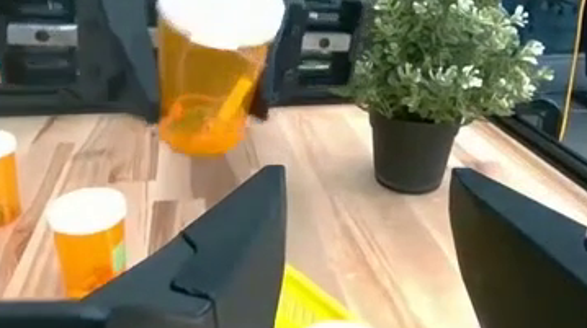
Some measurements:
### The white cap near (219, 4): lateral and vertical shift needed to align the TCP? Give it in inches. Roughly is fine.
left 2 in, up 1 in

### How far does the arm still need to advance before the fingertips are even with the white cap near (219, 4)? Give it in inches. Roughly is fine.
roughly 4 in

